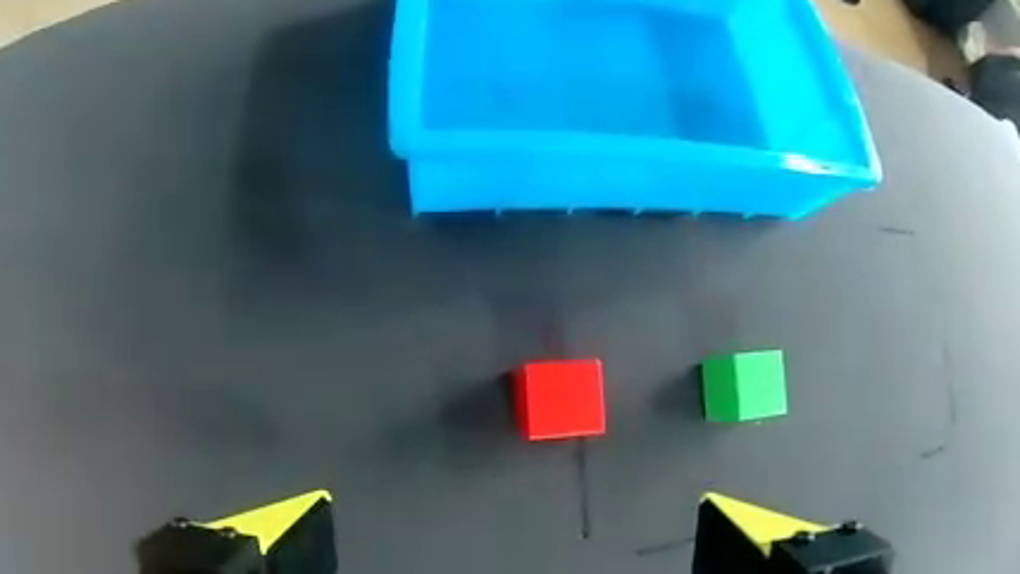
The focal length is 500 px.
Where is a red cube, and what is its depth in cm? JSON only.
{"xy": [556, 398], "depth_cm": 18.9}
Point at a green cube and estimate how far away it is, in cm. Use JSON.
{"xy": [742, 387], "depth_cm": 20.1}
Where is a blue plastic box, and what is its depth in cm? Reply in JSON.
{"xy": [611, 182], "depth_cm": 20.1}
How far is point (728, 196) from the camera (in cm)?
22.2
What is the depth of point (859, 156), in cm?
19.8
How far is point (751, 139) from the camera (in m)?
0.26
